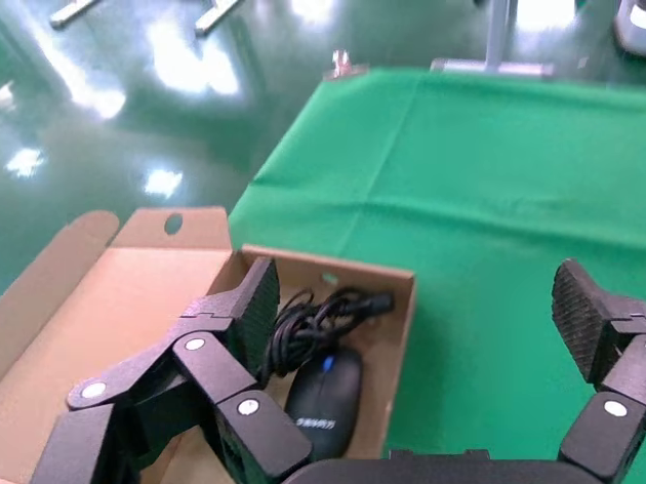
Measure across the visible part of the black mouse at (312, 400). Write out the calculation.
Physical size ≈ 5.8 cm
Endpoints: (287, 397), (358, 407)
Size in the image = √((358 − 287)² + (407 − 397)²) = 72 px
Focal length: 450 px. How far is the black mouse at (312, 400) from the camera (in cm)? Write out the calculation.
Distance = focal length × physical size ÷ size in the image = 450 × 5.8 ÷ 72 = 36.2 cm
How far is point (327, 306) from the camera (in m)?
0.40
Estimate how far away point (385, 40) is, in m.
2.30
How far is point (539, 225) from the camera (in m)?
0.49
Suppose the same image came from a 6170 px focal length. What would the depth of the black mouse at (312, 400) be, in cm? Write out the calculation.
Distance = focal length × physical size ÷ size in the image = 6170 × 5.8 ÷ 72 = 497.0 cm
